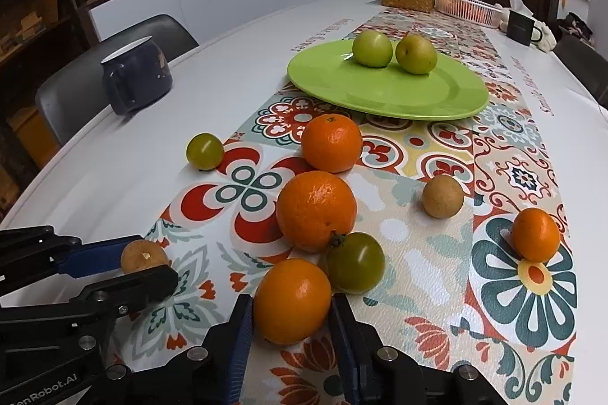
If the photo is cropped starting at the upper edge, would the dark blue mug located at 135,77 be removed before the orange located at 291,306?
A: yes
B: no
A
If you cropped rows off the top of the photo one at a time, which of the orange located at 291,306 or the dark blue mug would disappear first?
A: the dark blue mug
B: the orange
A
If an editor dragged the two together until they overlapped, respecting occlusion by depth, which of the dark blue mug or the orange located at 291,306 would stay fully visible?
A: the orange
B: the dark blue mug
A
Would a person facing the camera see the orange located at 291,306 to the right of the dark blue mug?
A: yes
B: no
B
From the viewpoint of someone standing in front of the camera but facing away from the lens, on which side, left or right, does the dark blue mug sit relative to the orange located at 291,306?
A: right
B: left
B
